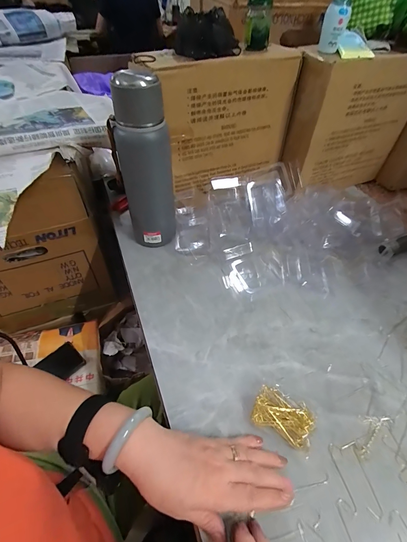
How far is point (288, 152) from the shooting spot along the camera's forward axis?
60.3 centimetres

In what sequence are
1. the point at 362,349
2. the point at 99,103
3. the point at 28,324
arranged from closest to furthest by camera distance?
the point at 362,349, the point at 99,103, the point at 28,324

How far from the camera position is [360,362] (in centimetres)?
39.4

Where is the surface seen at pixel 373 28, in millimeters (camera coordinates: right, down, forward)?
(324, -463, 525)

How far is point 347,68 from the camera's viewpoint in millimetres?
469

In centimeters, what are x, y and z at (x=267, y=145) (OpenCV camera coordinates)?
(13.8, -27.0, 59.2)

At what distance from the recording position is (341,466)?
1.024 feet

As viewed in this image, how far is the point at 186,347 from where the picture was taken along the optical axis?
1.321ft

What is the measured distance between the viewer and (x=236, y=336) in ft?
1.37

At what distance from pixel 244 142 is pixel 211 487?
22.27 inches

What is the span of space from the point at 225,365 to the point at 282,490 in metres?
0.15

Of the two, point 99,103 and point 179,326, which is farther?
point 99,103

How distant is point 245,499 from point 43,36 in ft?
5.26

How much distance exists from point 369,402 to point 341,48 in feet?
1.90

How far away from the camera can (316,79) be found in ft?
1.61

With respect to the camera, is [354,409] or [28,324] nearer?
[354,409]

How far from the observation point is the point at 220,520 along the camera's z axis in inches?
10.46

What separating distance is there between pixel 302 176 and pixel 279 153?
74 millimetres

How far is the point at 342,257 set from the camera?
523mm

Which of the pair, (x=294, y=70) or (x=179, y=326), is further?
(x=294, y=70)

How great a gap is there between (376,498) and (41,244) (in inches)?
27.51

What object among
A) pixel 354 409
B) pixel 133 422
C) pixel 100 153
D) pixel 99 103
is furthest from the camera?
pixel 100 153

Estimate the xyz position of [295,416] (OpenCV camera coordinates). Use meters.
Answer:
(0.110, 0.174, 0.330)
